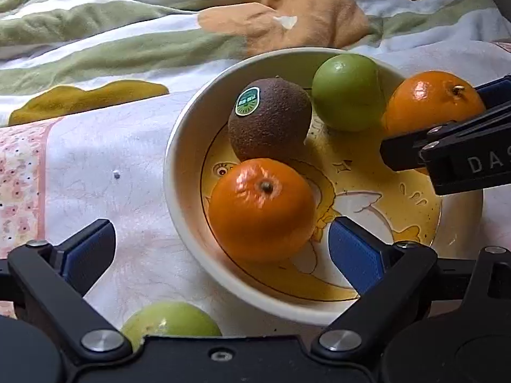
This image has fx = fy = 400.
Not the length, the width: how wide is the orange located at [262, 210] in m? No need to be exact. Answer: about 0.06 m
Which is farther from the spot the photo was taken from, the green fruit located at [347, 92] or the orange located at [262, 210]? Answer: the green fruit
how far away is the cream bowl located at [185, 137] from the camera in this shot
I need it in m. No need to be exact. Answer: about 0.25 m
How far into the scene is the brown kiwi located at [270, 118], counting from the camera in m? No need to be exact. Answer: about 0.24 m
